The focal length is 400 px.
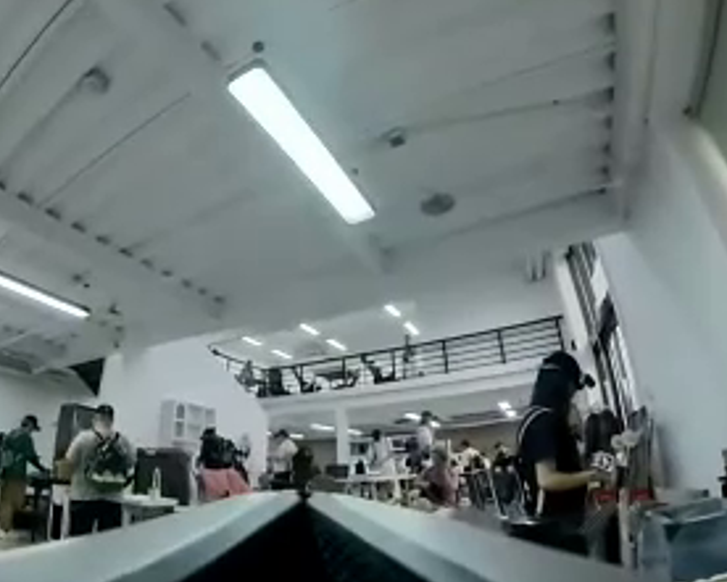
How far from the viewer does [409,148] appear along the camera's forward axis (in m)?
2.408

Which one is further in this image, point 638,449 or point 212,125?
point 638,449

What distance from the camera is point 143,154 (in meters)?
2.188

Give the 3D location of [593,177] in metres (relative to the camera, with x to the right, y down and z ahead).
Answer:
(1.706, -0.826, 2.737)

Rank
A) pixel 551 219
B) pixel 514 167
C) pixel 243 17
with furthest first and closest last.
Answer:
pixel 551 219, pixel 514 167, pixel 243 17

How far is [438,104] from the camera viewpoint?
2.099 metres

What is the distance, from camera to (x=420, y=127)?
2253 millimetres

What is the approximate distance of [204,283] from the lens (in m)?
3.865

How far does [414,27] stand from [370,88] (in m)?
0.401

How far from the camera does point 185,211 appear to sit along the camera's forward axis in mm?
2773

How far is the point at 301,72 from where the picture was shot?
1844 millimetres

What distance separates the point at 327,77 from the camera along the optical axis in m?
1.892

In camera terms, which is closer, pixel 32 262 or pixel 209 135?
pixel 209 135

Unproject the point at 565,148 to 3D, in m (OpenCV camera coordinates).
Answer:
(1.336, -0.926, 2.457)

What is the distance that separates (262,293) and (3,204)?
2551mm

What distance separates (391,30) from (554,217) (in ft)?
6.676

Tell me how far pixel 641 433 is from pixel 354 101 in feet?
10.082

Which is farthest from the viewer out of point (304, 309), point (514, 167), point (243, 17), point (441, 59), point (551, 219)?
point (304, 309)

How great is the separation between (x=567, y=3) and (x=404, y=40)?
2.626 feet

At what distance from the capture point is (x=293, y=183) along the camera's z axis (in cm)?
260.3

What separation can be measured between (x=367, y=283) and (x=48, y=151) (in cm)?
273.7

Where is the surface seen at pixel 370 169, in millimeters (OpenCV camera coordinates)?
(52, -790, 2547)

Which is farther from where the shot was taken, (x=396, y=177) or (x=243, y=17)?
(x=396, y=177)
